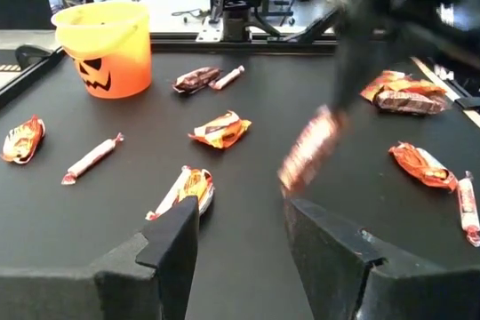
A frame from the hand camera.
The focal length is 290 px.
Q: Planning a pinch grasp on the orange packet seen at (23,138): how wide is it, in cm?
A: I'd put it at 4.0 cm.
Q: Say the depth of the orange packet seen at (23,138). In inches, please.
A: Looks like 14.1 in.
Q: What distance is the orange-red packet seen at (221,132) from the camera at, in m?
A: Close to 0.353 m.
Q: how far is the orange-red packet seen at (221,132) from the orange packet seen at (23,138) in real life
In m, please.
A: About 0.249 m, straight-line.
